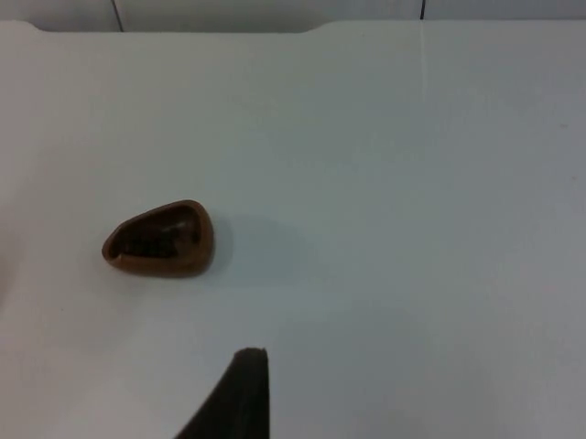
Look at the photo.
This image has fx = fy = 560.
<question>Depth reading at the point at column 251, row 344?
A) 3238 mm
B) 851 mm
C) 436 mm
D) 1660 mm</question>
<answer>C) 436 mm</answer>
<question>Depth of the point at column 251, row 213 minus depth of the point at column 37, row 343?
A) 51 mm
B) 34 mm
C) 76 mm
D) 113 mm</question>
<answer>C) 76 mm</answer>
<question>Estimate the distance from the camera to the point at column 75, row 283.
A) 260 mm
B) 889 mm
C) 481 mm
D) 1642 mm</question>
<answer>C) 481 mm</answer>
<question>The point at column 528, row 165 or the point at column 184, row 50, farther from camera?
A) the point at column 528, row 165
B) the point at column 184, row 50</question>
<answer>B) the point at column 184, row 50</answer>
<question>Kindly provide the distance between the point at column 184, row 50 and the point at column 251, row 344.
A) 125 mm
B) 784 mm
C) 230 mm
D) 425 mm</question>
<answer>D) 425 mm</answer>
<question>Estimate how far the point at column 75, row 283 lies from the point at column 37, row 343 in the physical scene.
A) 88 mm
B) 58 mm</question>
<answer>B) 58 mm</answer>
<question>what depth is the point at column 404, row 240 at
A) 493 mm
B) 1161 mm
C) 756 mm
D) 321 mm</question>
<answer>A) 493 mm</answer>
